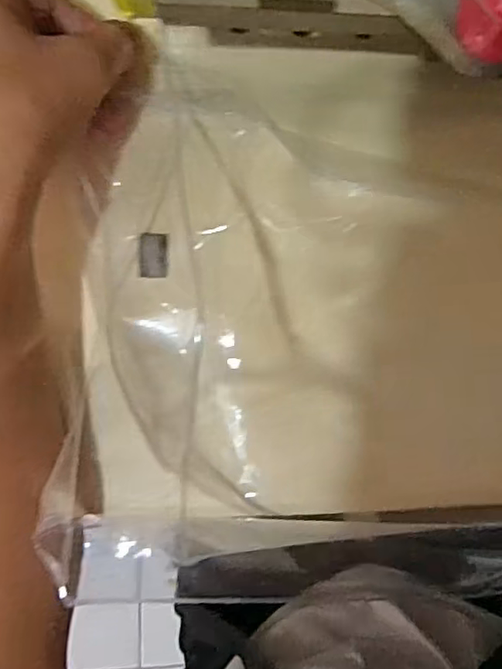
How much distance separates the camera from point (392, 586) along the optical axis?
0.524 meters

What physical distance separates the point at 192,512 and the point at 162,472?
0.026m

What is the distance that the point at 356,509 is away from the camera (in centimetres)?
32.1

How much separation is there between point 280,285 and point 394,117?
4.41 inches

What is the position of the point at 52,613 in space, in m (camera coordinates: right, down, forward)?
(-0.089, 0.129, 0.296)

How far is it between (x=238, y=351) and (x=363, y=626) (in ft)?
1.034

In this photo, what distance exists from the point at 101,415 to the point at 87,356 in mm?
32

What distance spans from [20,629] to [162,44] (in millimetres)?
293

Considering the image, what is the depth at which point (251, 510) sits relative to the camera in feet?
1.046

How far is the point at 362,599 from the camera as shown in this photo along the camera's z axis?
516 millimetres

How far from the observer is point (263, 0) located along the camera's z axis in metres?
0.238

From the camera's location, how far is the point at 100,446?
0.322 metres

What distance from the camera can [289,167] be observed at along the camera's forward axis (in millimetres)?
322

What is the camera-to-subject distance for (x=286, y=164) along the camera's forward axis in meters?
0.322

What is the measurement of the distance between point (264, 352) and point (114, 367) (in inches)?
3.03

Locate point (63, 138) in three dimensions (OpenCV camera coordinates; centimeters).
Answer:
(-7.7, -8.4, 26.6)

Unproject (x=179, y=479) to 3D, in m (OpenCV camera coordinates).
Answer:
(-0.034, 0.076, 0.323)

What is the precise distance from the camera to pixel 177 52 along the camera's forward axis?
0.327 metres
